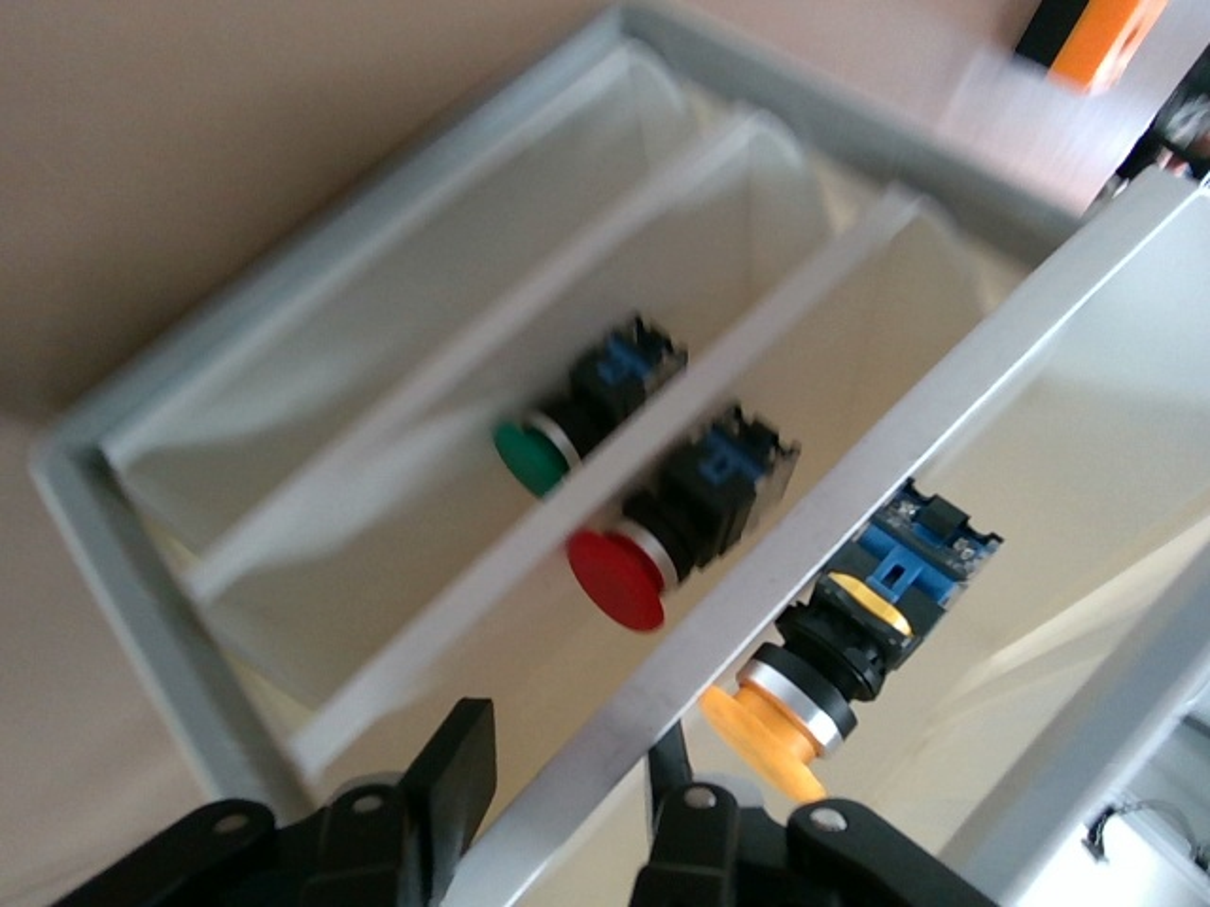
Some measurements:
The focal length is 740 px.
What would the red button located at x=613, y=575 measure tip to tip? 3.7 cm
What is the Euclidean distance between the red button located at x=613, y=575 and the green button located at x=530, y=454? 7.3 cm
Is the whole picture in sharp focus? No, much of the picture is soft and blurry.
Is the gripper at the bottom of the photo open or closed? Open
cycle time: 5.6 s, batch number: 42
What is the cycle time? The cycle time is 5.6 s.
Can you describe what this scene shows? A grey-rimmed container split into long compartments by pale dividers holds several push buttons with black bodies and colored caps. The black fingers of a gripper reach in from the bottom edge. Outside the container is a plain pinkish-brown surface, with an orange and black object near the top right.
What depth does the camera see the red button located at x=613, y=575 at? 22.1 cm
